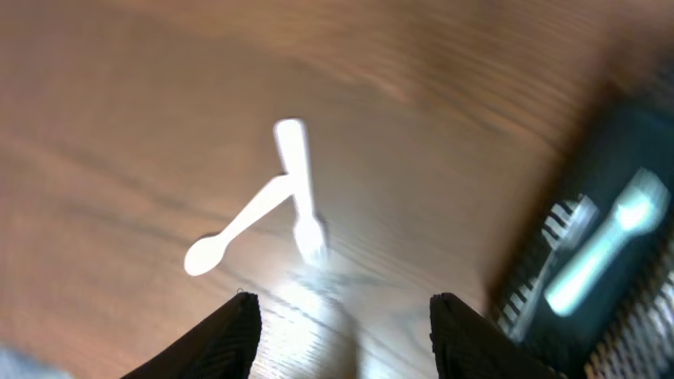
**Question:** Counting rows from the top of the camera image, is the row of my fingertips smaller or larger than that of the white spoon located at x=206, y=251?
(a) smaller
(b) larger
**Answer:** (b) larger

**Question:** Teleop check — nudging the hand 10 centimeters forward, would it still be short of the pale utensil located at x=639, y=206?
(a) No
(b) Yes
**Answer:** (b) Yes

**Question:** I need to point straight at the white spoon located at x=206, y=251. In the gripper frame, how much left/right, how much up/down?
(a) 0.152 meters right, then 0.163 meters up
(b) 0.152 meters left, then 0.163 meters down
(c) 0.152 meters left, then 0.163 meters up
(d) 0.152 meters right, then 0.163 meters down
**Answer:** (b) 0.152 meters left, then 0.163 meters down

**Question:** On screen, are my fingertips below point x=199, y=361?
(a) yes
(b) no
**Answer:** (b) no

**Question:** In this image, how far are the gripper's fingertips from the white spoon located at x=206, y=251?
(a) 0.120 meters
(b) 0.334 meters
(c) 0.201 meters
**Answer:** (b) 0.334 meters

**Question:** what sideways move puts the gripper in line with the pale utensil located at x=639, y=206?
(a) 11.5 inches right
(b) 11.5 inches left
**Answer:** (a) 11.5 inches right

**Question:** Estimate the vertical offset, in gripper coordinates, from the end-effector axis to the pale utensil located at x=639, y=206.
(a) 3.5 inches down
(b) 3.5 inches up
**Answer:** (a) 3.5 inches down

